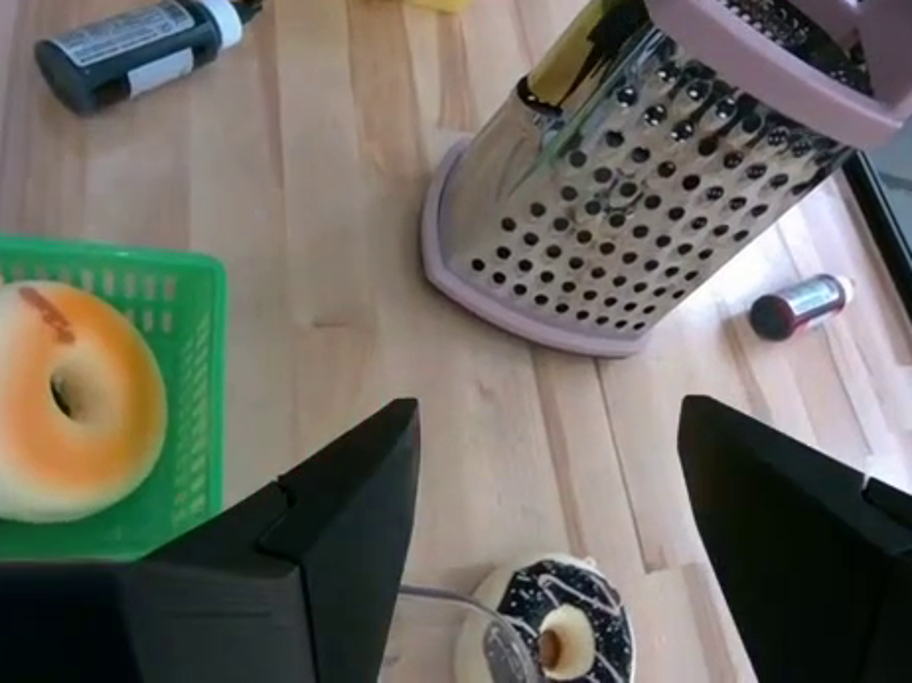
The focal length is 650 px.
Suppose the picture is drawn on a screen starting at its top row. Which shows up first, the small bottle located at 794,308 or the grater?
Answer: the grater
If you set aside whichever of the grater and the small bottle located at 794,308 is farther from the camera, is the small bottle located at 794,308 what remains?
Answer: no
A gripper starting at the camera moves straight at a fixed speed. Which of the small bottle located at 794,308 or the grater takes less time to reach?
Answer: the grater
